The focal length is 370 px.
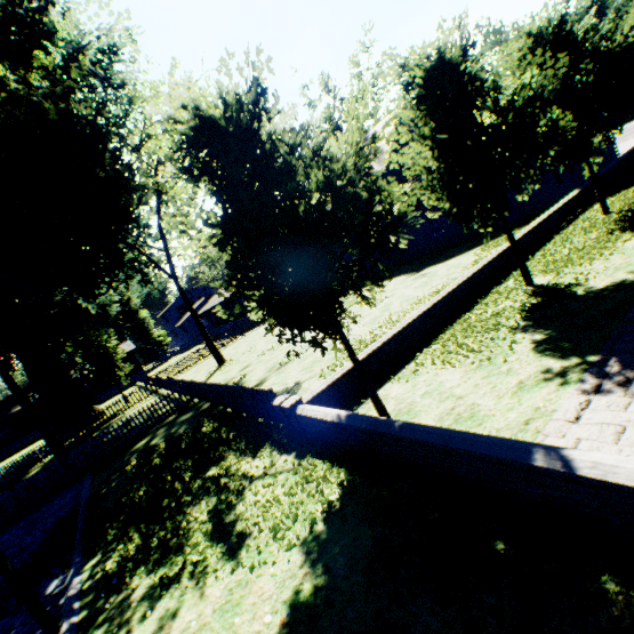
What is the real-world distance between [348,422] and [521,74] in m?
15.0

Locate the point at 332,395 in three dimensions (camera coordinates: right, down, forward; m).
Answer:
(0.41, 2.11, 9.67)

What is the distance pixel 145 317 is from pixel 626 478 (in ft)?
219

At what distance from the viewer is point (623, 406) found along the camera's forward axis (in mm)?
5327

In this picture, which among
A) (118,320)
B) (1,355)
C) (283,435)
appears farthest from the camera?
(118,320)

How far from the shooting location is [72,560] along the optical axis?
871 centimetres

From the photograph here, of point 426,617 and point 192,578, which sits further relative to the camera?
point 192,578

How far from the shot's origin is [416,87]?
10.7m

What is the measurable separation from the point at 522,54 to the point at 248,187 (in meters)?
13.3

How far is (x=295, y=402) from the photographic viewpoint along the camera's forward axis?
9.00 metres

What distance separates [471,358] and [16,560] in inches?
570

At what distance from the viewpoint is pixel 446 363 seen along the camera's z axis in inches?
366

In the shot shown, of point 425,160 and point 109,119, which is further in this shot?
point 109,119

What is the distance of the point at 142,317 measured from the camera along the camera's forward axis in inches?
2452

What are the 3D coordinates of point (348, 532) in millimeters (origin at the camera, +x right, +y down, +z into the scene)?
(475, 3277, 5418)

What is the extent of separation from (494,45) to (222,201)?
95524mm

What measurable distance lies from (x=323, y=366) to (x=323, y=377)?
1331 millimetres

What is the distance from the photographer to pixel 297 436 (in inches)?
369

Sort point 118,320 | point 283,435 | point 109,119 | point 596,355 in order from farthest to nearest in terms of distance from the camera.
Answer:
point 118,320 → point 109,119 → point 283,435 → point 596,355

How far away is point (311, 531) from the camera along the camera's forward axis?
578 cm

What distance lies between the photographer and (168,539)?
7516 mm

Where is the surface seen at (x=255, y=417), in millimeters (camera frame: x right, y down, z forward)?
(-2132, 3451, 12269)

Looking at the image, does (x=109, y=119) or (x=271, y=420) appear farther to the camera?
(x=109, y=119)
